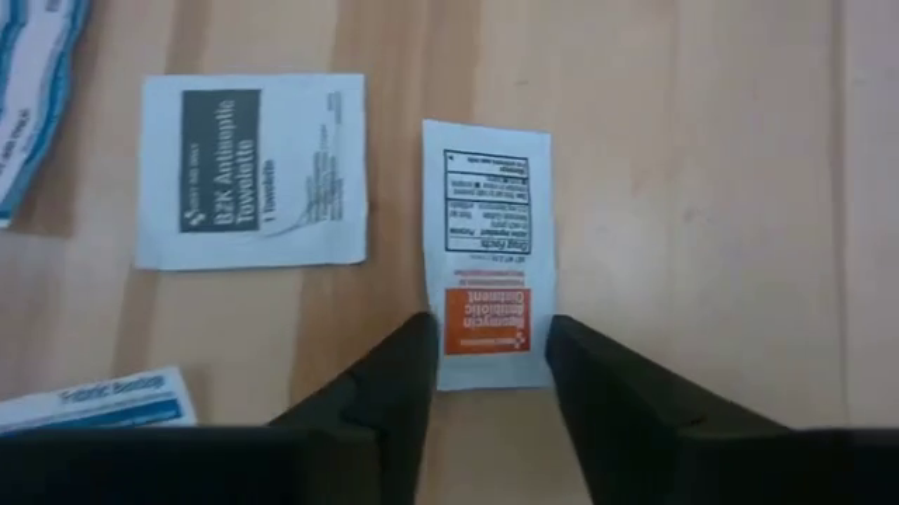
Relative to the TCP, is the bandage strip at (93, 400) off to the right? No.
